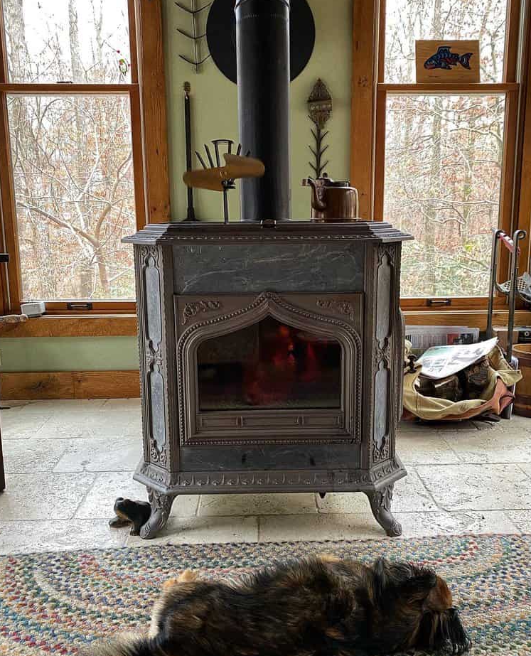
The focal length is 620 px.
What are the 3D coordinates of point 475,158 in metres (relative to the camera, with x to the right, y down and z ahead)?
(1.17, -0.94, 3.43)

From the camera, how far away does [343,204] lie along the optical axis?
2.08m

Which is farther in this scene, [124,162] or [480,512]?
[124,162]

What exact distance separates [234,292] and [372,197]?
172 centimetres

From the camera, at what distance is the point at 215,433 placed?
2014mm

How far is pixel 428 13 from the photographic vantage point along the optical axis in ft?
10.9

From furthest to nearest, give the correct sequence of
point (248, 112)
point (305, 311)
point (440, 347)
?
point (440, 347) → point (248, 112) → point (305, 311)

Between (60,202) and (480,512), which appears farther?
(60,202)

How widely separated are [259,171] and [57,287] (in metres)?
1.90

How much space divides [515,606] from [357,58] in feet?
8.75

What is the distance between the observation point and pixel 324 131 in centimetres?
329

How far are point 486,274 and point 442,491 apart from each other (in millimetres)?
1658

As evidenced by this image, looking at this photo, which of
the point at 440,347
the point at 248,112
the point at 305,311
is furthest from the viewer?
the point at 440,347

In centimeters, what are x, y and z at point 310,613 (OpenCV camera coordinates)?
(10, 64, 139)

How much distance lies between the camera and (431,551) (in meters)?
1.88

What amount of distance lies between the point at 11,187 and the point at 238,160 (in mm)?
1935

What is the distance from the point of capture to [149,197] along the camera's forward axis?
334cm

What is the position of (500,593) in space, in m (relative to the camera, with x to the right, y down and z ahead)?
(0.63, 0.71, 1.67)

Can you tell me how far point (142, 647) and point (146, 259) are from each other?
109cm

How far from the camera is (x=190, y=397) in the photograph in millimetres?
1987

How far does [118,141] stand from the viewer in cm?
340

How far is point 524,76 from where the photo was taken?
10.9 feet

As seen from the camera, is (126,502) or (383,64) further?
(383,64)
